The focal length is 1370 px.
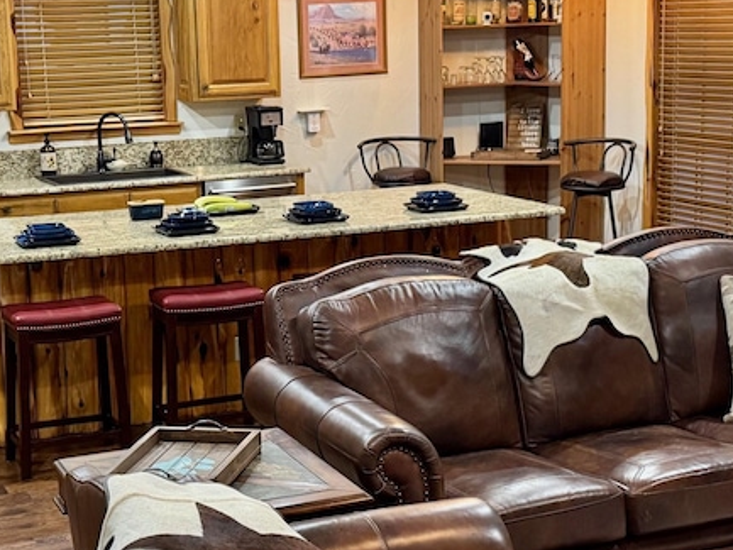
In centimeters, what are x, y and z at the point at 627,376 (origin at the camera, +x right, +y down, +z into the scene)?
(81, 32, 429)

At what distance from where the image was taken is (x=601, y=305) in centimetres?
430

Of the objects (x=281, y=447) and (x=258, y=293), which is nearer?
(x=281, y=447)

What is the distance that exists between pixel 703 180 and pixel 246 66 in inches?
107

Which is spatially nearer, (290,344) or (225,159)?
(290,344)

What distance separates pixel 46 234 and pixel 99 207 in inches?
85.0

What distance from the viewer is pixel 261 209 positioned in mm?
6228

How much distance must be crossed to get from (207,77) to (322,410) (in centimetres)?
462

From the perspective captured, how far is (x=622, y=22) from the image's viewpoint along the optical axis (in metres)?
8.42

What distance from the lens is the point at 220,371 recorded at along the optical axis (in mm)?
5946

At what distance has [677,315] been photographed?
4.43 meters

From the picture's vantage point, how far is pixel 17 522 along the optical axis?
479cm

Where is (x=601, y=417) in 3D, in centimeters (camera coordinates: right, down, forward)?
(72, 44, 424)

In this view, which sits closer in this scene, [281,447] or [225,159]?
[281,447]

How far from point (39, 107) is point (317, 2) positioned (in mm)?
1876

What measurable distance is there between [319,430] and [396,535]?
81cm

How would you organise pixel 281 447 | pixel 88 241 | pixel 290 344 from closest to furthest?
pixel 281 447
pixel 290 344
pixel 88 241

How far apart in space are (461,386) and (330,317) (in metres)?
0.44

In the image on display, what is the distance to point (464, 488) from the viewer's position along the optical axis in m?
3.70

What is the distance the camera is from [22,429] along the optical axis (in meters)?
5.14

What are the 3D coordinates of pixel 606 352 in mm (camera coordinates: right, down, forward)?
(746, 241, 4279)

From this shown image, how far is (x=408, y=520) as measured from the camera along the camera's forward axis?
114 inches

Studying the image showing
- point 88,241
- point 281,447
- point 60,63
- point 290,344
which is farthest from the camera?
point 60,63
